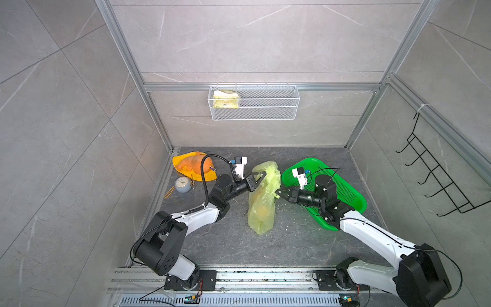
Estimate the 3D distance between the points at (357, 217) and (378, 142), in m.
0.653
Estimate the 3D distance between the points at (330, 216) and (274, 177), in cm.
25.4
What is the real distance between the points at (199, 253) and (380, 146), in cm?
105.5
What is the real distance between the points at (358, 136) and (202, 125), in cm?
97.5
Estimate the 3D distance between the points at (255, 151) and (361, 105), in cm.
65.9
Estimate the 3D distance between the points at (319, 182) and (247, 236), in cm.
44.1
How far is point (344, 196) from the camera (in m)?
0.965
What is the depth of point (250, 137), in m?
1.204
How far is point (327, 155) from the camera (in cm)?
119.6
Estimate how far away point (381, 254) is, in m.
0.483
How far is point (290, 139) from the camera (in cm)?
121.4
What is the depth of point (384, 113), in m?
0.946
